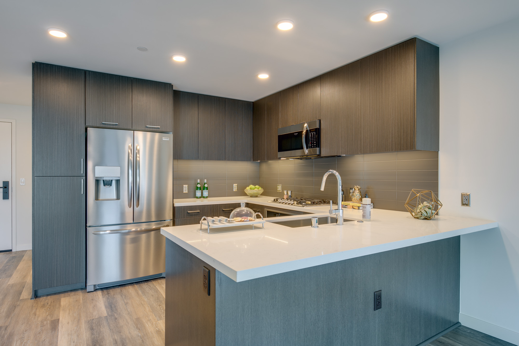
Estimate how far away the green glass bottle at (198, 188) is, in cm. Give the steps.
Endpoints: (198, 179), (198, 198)
Real size ≈ 26.8 cm
Apparent size = 198 - 179 = 19 px
Focal length ≈ 300 px
Depth = focal length * real size / apparent size = 300 * 26.8 / 19 = 423.2 cm
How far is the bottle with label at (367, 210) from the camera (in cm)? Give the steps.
Endpoints: (366, 197), (366, 221)
Real size ≈ 17.7 cm
Apparent size = 221 - 197 = 24 px
Depth = focal length * real size / apparent size = 300 * 17.7 / 24 = 221.2 cm
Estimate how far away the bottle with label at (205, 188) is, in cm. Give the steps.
Endpoints: (205, 179), (205, 198)
Real size ≈ 27.1 cm
Apparent size = 198 - 179 = 19 px
Depth = focal length * real size / apparent size = 300 * 27.1 / 19 = 427.9 cm
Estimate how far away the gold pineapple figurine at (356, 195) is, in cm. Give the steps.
Endpoints: (355, 185), (357, 202)
Real size ≈ 18.3 cm
Apparent size = sqrt((357 - 355)^2 + (202 - 185)^2) = 17 px
Depth = focal length * real size / apparent size = 300 * 18.3 / 17 = 322.9 cm
